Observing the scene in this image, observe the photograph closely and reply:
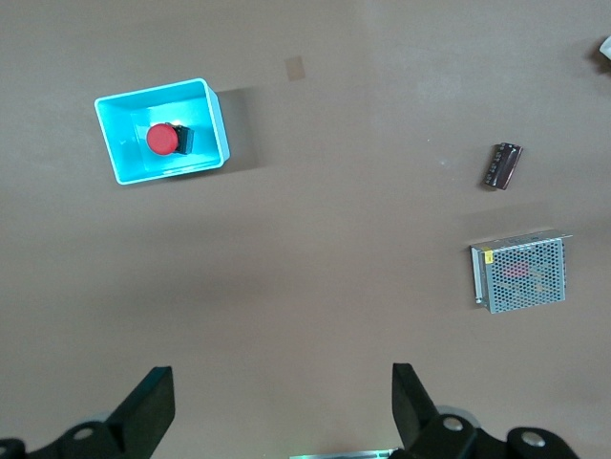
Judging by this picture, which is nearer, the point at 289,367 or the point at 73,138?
the point at 73,138

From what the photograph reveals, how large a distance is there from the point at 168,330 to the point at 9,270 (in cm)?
26.9

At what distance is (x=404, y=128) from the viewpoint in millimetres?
521

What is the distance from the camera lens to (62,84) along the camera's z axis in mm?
517

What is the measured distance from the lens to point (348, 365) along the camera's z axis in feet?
2.01

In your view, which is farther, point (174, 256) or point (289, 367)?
point (289, 367)

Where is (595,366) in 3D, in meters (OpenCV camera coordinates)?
(0.470, 0.218, 0.602)

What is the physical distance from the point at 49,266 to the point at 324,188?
1.486 feet

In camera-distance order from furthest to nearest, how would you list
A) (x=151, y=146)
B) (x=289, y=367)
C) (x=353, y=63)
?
1. (x=289, y=367)
2. (x=353, y=63)
3. (x=151, y=146)

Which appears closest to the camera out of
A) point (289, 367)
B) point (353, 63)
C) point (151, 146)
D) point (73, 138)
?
point (151, 146)

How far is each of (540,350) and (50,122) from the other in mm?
833

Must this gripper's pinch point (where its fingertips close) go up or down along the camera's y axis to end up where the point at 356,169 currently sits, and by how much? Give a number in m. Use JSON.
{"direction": "up", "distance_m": 0.155}

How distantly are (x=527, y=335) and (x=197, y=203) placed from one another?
56.2 cm

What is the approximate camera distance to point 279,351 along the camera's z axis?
0.61 metres

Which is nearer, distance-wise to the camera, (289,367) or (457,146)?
(457,146)

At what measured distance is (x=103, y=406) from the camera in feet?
2.12

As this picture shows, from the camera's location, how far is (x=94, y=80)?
515 millimetres

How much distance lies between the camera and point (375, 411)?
63.3 centimetres

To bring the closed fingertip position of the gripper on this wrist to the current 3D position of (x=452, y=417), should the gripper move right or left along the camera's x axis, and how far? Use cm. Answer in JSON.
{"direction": "right", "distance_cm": 5.2}

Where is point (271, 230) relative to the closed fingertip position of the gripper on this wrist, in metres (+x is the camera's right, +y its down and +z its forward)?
(-0.045, -0.066, 0.397)

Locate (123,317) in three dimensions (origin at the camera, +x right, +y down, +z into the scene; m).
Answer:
(-0.303, 0.138, 0.602)

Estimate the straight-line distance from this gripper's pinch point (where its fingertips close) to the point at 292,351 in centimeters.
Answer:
46.4

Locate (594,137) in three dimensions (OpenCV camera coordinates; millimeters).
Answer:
(402, -136, 516)

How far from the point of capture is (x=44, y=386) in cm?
63.8

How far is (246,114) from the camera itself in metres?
0.52

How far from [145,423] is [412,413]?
8.9 cm

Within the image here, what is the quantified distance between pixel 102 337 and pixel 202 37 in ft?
1.62
